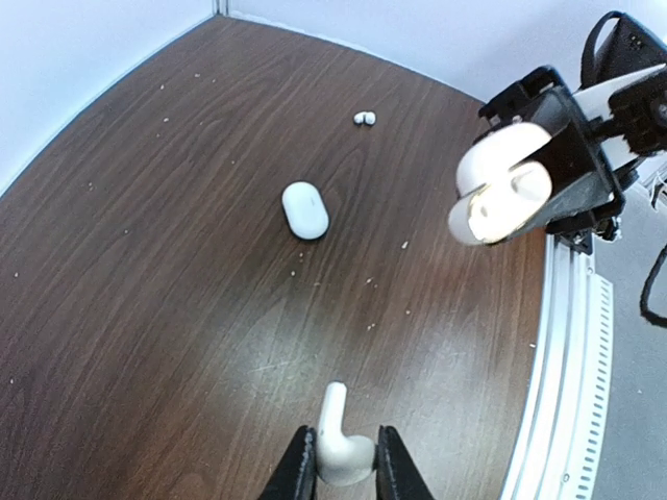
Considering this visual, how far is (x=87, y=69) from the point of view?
0.40 m

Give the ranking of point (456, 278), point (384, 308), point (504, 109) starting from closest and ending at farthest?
point (504, 109), point (384, 308), point (456, 278)

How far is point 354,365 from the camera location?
0.31 metres

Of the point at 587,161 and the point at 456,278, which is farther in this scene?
the point at 456,278

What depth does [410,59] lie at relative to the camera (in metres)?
0.58

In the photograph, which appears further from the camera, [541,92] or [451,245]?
[451,245]

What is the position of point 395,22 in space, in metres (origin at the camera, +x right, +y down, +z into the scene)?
(0.097, -0.433, 0.535)

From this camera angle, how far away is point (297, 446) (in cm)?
7.9

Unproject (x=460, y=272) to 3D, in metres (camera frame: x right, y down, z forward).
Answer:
(0.130, 0.013, 0.372)

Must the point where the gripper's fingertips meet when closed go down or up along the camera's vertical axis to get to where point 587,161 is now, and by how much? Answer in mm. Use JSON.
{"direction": "up", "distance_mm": 106}

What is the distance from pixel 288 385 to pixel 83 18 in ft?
1.90

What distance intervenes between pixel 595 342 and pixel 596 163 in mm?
313

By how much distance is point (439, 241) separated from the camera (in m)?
0.39

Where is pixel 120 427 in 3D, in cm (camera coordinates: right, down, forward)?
(-19.6, 14.8, 24.4)

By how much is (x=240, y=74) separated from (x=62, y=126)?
29.4cm

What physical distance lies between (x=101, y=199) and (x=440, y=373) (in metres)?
0.42

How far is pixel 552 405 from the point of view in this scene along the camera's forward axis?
1.023ft

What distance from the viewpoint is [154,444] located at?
244mm

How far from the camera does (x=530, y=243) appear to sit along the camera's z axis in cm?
41.1

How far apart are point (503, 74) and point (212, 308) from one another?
60.2cm

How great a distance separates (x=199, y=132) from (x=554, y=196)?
0.41 m

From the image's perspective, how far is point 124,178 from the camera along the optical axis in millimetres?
362

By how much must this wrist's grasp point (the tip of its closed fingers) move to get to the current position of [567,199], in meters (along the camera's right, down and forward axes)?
(0.114, -0.084, 0.059)

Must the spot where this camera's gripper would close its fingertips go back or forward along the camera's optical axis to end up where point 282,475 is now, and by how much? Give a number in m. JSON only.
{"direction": "back", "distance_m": 0.026}

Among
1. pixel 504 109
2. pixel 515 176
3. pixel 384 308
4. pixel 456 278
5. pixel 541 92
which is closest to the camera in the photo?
pixel 515 176

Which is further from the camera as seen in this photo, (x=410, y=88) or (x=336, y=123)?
(x=410, y=88)

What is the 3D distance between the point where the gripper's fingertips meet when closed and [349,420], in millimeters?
210
